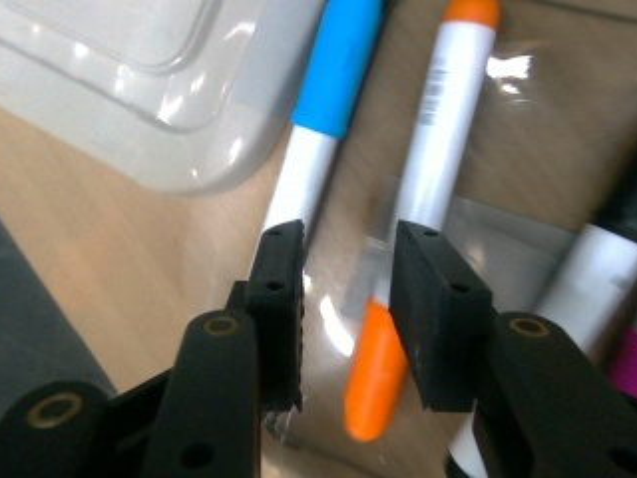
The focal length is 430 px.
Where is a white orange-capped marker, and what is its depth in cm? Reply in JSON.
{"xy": [369, 379], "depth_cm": 13.8}
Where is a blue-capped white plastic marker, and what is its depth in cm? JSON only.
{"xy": [349, 28], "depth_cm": 12.4}
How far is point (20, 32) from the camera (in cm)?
16.5
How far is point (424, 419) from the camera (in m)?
0.151
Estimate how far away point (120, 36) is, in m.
0.154
